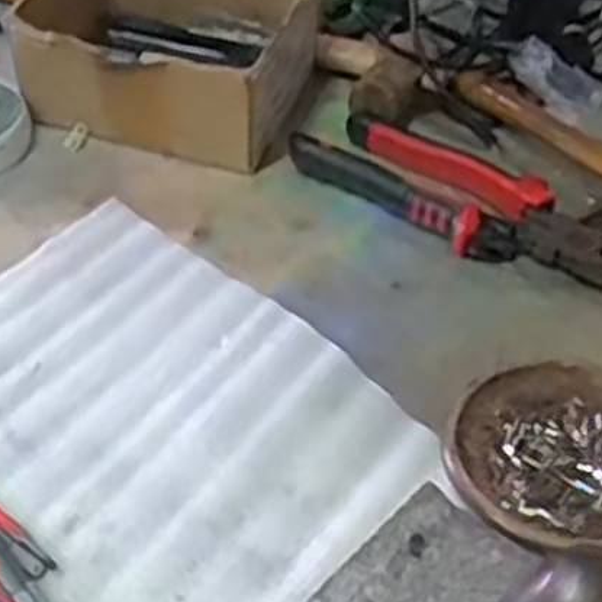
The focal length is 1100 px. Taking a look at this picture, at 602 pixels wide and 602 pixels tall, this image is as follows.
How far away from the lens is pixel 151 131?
2.223 feet

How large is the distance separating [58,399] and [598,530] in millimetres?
260

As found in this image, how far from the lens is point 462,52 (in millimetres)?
778

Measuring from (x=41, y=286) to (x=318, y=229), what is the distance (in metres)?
0.161

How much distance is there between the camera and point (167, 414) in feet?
1.722

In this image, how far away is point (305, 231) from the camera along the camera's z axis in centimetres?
64.3

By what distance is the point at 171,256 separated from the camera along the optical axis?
2.003ft

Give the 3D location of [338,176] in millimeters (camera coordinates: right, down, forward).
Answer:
(22, -72, 655)

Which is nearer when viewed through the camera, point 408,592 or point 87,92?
point 408,592

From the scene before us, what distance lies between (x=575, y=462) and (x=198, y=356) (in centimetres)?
18.9

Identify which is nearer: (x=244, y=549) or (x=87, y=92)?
(x=244, y=549)

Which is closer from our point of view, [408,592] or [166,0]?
[408,592]

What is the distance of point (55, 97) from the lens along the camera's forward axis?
2.265ft

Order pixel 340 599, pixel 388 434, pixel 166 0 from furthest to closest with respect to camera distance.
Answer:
pixel 166 0 → pixel 388 434 → pixel 340 599

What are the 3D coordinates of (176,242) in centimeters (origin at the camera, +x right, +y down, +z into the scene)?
(-7.0, -3.2, 61.9)

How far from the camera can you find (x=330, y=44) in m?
0.749

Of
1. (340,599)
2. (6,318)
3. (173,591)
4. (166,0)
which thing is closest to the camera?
(340,599)

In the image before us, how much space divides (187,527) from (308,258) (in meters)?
0.197

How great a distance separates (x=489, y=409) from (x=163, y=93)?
0.276m

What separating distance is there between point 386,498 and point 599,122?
34.0cm

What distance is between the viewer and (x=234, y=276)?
1.955 ft

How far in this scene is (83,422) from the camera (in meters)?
0.523

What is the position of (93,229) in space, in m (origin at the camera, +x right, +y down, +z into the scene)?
(-0.118, -0.040, 0.629)
